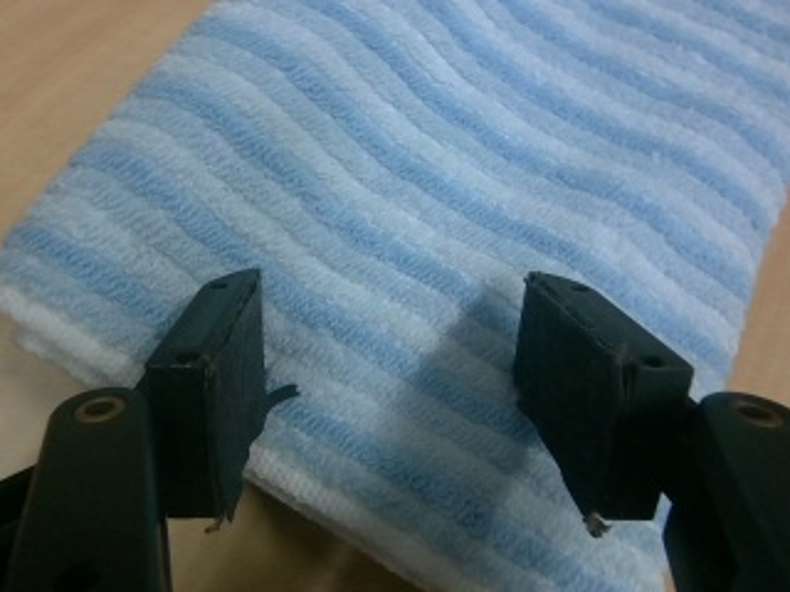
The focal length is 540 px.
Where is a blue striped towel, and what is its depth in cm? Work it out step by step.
Pixel: (403, 151)
Opposite edges: (115, 116), (739, 327)
Size in the image = √((739 − 115)² + (327 − 116)²) = 659 px
Physical size ≈ 14.6 cm
Depth = focal length × physical size ÷ size in the image = 540 × 14.6 ÷ 659 = 12.0 cm
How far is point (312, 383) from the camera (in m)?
0.096
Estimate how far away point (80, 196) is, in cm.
9.9
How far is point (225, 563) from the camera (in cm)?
10.5
